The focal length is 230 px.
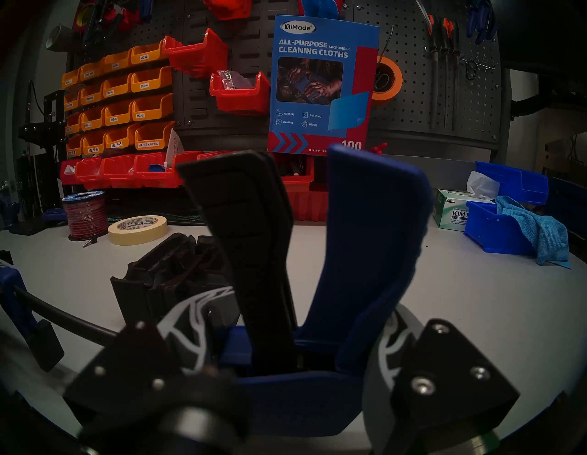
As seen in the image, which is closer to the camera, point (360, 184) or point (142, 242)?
point (360, 184)

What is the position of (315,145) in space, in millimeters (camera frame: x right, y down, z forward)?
(48, -147, 404)

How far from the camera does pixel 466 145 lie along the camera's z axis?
22.16 inches

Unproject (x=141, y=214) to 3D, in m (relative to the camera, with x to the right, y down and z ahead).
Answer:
(-0.382, -0.029, 0.544)

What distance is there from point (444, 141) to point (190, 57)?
2.166 ft

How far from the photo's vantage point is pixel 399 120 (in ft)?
1.826

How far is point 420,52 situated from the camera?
19.33 inches

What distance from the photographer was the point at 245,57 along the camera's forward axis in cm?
53.2

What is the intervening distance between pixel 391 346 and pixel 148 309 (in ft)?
0.666

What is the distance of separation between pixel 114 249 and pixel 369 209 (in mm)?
459

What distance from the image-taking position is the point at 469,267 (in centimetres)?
32.1

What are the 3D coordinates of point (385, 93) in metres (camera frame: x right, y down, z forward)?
(0.227, -0.309, 0.487)

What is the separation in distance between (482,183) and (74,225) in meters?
0.901

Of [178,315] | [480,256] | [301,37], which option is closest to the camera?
[178,315]

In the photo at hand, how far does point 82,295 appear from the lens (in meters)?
0.239

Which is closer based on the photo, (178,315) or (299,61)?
(178,315)

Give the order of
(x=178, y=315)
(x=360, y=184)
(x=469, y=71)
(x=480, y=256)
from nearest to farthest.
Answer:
(x=360, y=184) → (x=178, y=315) → (x=480, y=256) → (x=469, y=71)

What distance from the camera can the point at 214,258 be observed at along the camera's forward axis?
229 mm

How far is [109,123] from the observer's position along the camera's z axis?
533mm

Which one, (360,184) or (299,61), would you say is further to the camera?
(299,61)

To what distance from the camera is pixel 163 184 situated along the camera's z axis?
0.484m

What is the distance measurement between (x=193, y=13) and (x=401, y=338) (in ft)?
2.652

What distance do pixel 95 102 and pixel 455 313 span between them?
96.1 centimetres
